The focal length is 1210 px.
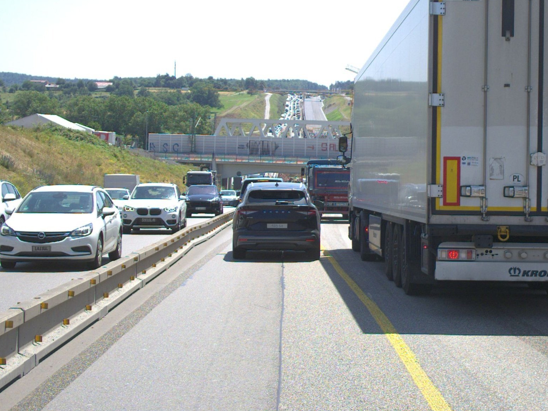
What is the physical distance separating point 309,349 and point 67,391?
2949 millimetres

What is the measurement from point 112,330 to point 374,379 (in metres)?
3.92

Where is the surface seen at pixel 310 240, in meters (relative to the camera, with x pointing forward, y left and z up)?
(23.94, -0.72, -0.69)

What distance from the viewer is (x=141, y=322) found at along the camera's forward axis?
43.6 feet

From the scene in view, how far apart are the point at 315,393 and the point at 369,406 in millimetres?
627

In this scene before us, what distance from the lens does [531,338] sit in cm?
1224

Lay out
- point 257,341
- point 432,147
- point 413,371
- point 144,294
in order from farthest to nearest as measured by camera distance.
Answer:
point 144,294
point 432,147
point 257,341
point 413,371

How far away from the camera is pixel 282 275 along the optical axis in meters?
20.4

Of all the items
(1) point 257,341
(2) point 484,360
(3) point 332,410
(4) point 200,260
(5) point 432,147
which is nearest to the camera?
(3) point 332,410

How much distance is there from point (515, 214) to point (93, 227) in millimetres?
10247

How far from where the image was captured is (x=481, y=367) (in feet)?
33.7

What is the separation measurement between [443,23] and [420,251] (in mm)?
3774

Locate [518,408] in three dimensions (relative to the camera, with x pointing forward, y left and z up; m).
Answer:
(8.34, -1.69, -1.39)

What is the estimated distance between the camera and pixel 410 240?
18.1 metres

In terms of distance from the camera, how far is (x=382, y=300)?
632 inches

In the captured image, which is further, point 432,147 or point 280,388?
point 432,147

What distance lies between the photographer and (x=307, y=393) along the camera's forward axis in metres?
8.80

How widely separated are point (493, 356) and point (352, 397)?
8.51 ft

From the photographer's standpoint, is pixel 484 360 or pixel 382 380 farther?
pixel 484 360

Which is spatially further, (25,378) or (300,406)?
(25,378)

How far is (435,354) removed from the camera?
36.0 ft

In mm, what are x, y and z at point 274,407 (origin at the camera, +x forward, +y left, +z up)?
(8327, 1, -1380)

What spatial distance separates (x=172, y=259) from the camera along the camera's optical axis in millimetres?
21226
